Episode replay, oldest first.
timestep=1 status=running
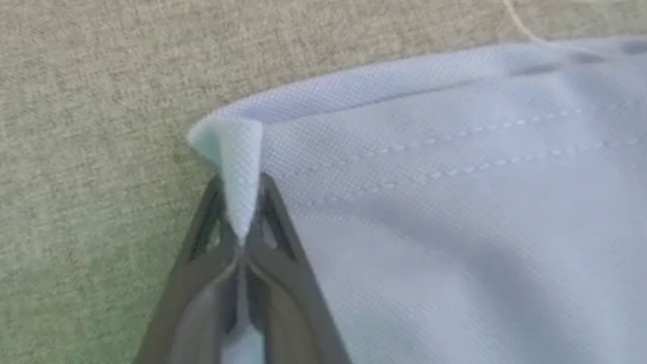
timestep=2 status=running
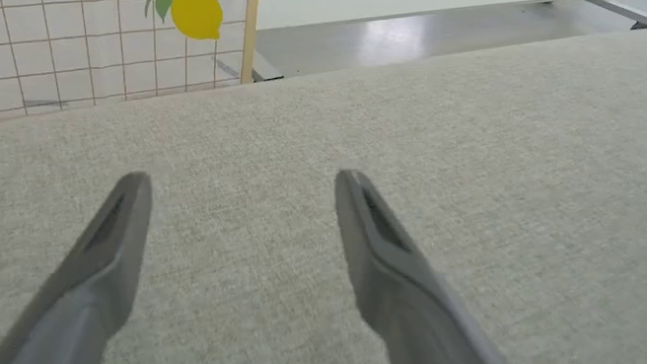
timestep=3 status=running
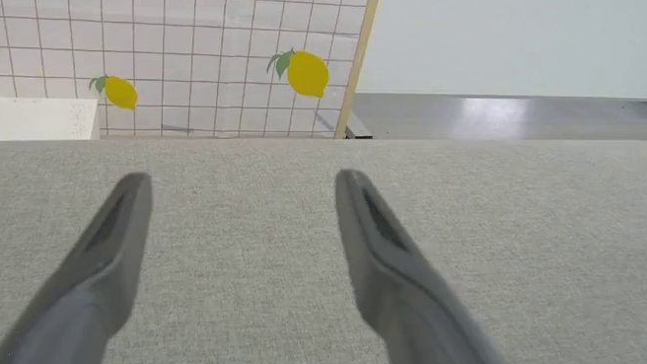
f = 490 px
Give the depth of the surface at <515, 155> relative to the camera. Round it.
44 centimetres
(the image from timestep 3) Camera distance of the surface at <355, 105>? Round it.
127 centimetres
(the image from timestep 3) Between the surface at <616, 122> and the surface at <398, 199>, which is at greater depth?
the surface at <616, 122>
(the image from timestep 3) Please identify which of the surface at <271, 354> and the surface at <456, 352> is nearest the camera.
the surface at <456, 352>
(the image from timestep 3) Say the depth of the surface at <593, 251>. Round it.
33 centimetres
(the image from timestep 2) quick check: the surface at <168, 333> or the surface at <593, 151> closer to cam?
the surface at <168, 333>
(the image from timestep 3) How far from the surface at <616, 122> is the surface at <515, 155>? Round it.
128 centimetres
